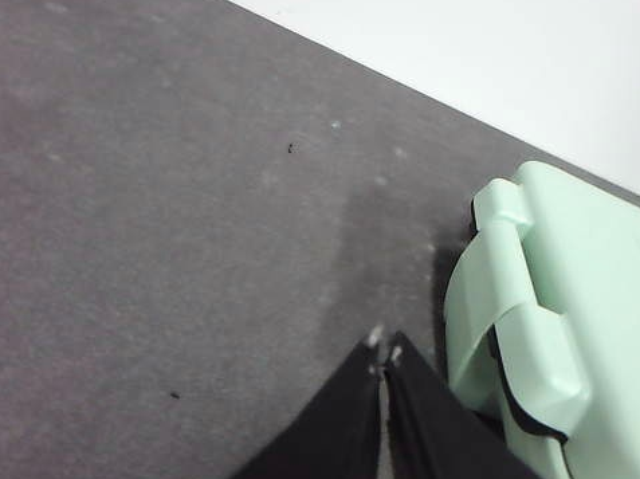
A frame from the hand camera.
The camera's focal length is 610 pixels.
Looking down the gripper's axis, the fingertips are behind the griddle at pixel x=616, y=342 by 11.8 centimeters.
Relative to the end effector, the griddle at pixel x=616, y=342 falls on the right.
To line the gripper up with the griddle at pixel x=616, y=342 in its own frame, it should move 9.7 centimeters right and 7.4 centimeters down.
